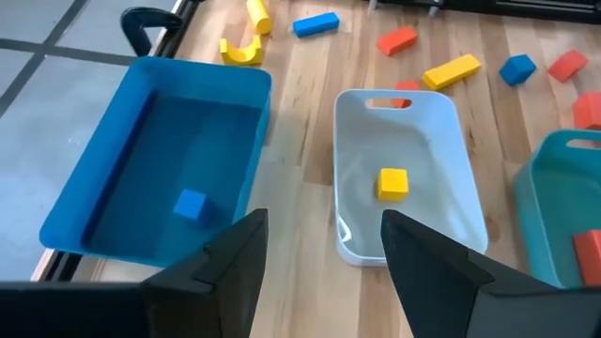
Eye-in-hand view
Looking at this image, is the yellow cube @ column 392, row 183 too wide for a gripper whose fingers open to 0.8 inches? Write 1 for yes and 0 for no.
1
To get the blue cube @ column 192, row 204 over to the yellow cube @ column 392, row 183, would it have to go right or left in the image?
Right.
